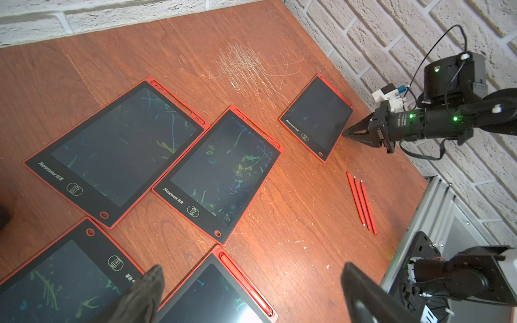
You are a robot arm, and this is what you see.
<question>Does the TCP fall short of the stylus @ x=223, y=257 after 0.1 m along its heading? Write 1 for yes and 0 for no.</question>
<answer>1</answer>
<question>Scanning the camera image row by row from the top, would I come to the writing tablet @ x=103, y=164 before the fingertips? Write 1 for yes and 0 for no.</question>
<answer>1</answer>
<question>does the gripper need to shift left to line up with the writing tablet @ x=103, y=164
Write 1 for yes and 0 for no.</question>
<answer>1</answer>
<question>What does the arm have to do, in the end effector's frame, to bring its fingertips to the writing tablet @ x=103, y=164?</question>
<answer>0.230 m left, 0.034 m down, 0.184 m forward</answer>
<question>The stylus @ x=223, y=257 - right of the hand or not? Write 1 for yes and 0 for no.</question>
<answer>0</answer>
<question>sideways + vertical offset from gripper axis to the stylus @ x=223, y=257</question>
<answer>0.049 m left, 0.162 m down</answer>
